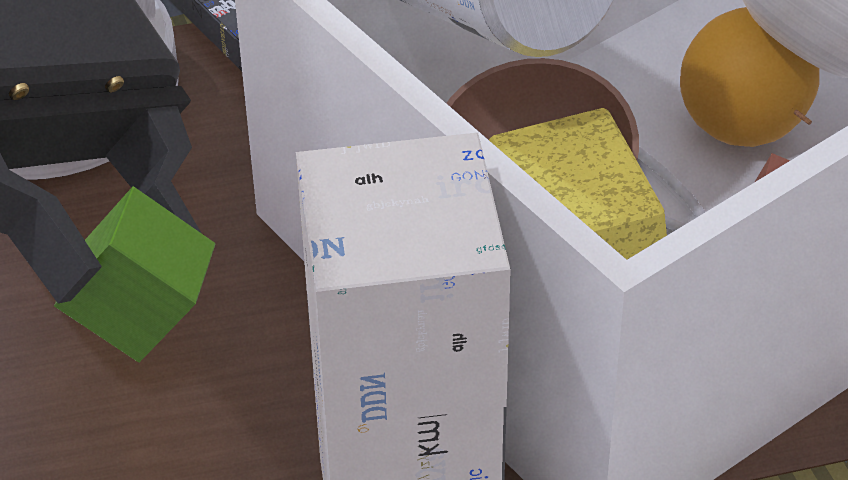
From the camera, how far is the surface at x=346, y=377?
76.2 cm
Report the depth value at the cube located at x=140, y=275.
48.6 cm
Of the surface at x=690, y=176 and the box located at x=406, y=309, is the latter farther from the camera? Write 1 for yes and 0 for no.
0
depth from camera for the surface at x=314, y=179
76.3 cm
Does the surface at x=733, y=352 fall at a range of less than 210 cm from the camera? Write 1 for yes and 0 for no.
1
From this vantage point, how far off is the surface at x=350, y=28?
85.6 cm
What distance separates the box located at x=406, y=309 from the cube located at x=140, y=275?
26.1 cm
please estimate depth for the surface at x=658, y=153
104.1 cm
